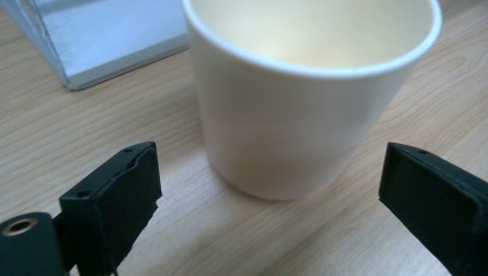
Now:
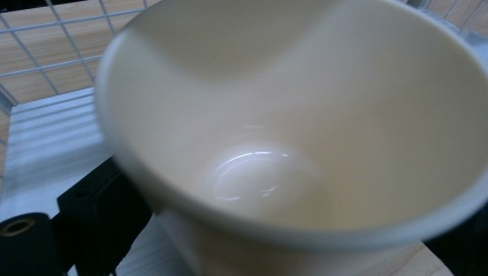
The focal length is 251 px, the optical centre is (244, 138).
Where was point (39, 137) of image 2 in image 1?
out of view
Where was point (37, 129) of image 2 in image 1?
out of view
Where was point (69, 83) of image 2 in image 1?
out of view
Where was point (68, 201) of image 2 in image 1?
on the gripper
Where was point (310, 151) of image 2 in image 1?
out of view
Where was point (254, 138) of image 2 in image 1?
out of view
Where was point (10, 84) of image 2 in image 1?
out of view
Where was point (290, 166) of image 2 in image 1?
out of view
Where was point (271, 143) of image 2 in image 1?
out of view
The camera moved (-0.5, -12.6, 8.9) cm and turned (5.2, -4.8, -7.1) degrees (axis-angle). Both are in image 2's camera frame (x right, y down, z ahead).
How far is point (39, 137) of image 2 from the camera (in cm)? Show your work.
Same point in image 1: out of view, so can't triangulate
Depth by eye: about 15.1 cm
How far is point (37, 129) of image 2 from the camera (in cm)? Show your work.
Same point in image 1: out of view, so can't triangulate
Depth by eye: about 15.5 cm
